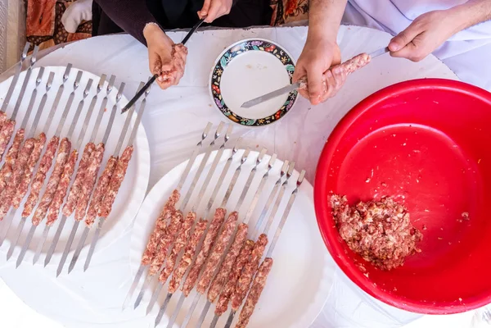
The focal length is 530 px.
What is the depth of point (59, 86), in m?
1.155
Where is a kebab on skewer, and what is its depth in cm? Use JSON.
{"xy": [86, 178], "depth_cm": 112.4}
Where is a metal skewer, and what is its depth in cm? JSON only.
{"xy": [68, 136], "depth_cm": 115.4}
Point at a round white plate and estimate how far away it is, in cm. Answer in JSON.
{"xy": [252, 81], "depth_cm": 114.3}
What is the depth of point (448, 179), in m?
1.138
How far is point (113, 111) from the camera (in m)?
1.148
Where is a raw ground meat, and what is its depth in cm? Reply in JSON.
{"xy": [376, 230], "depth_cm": 108.3}
